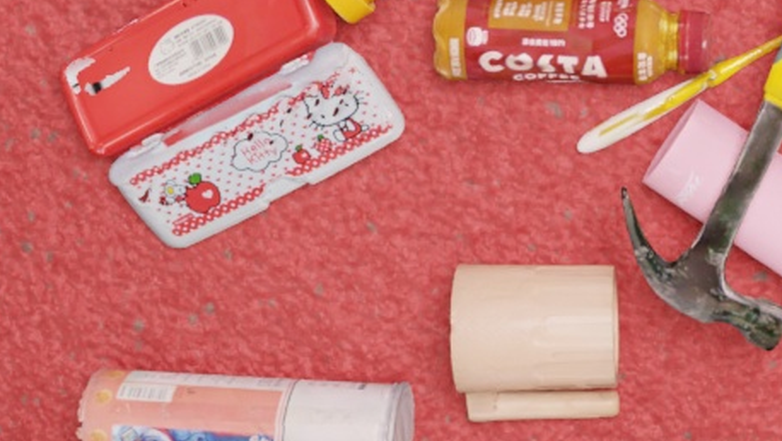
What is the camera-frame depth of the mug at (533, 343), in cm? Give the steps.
Edge pixels: (448, 342), (618, 342)
True size parallel to the image plane ~ 11.2 cm
Size in pixels = 618 - 448 = 170 px
Focal length ~ 1570 px
Distance from the camera = focal length * true size / size in pixels = 1570 * 11.2 / 170 = 103.4 cm
